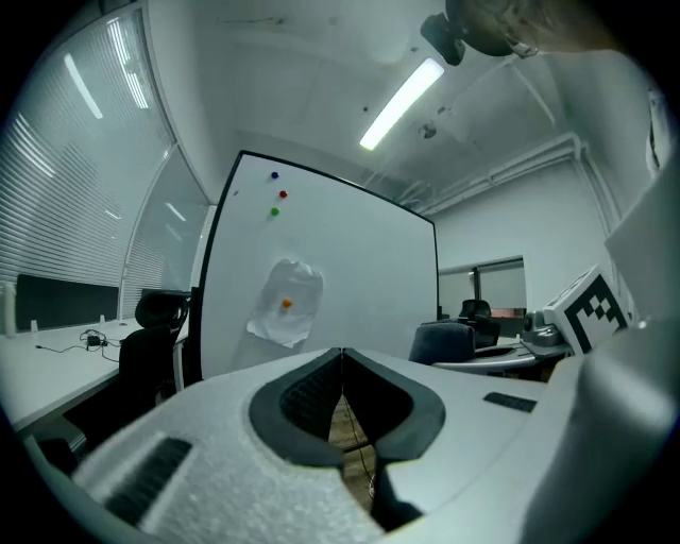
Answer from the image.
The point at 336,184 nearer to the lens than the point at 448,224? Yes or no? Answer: Yes.
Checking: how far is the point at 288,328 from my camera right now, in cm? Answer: Looks like 52.1 cm.
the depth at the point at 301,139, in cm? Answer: Depth: 229.7 cm.
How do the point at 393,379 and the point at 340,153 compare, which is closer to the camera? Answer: The point at 393,379, it seems.
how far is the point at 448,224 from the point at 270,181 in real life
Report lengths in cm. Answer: It's about 288.7 cm.
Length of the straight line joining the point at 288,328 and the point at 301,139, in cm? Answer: Looks like 313.0 cm.
